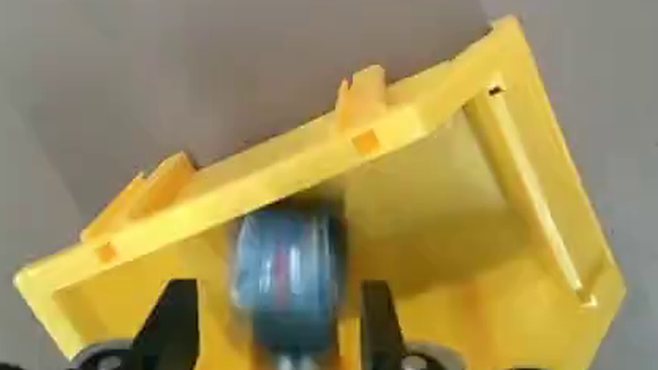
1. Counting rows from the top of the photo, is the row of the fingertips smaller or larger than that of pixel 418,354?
The row number is smaller for the fingertips.
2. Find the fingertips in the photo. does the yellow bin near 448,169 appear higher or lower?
In the photo, the yellow bin near 448,169 appears higher than the fingertips.
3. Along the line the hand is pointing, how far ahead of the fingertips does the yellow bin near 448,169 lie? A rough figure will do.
Ignoring sideways offset, the yellow bin near 448,169 is ahead of the fingertips along the approach axis by 92 mm.
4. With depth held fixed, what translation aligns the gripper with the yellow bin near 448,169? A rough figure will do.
Getting the TCP in line with the yellow bin near 448,169 takes 61 mm right and 16 mm up.
